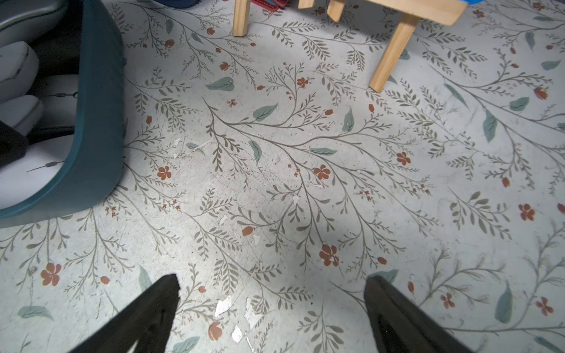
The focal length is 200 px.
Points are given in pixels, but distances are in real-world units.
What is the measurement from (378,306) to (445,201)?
6.83 inches

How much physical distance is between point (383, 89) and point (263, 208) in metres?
0.194

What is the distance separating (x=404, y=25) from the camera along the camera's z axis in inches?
7.08

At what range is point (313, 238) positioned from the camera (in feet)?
0.620

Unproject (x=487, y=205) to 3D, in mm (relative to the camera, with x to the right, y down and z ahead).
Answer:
(217, 31, 201)

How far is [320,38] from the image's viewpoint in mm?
255

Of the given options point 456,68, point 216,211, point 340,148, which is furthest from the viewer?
point 456,68

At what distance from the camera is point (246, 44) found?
0.820 feet

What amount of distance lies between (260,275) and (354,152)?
5.89 inches

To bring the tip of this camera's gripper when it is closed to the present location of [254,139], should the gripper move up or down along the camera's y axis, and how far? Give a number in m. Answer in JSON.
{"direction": "up", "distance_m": 0.085}

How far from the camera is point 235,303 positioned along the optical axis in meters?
0.172

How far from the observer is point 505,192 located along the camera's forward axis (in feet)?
0.674

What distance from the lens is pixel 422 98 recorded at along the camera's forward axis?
234 millimetres

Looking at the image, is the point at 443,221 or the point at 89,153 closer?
the point at 89,153

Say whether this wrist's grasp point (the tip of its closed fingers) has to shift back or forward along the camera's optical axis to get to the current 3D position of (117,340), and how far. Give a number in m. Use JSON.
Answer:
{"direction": "back", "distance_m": 0.038}

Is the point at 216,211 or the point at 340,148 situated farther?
the point at 340,148

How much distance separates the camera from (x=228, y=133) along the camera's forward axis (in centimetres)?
21.7

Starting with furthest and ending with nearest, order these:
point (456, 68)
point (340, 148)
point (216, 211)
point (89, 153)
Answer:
1. point (456, 68)
2. point (340, 148)
3. point (216, 211)
4. point (89, 153)

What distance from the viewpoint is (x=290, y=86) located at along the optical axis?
235mm

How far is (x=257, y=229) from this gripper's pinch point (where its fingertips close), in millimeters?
96

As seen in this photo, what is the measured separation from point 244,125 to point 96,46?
14.2cm

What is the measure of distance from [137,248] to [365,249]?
212mm

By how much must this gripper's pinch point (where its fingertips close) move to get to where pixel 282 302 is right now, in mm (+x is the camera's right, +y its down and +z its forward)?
(7, 55, 78)

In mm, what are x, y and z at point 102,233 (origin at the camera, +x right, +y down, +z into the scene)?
(-160, 53, 185)

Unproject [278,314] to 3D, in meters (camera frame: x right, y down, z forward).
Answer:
(0.004, 0.113, 0.171)

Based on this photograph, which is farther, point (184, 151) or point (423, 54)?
point (423, 54)

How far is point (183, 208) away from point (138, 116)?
11.2 centimetres
